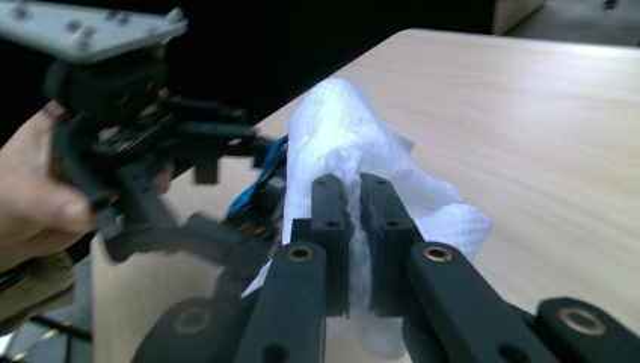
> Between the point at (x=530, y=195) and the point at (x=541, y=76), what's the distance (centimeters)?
18.0 cm.
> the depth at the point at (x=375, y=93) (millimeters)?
457 mm.
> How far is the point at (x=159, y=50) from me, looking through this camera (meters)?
0.172 m.
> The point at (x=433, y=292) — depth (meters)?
0.057 m.
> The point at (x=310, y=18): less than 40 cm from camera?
No.
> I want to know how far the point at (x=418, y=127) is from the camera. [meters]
0.369 m.
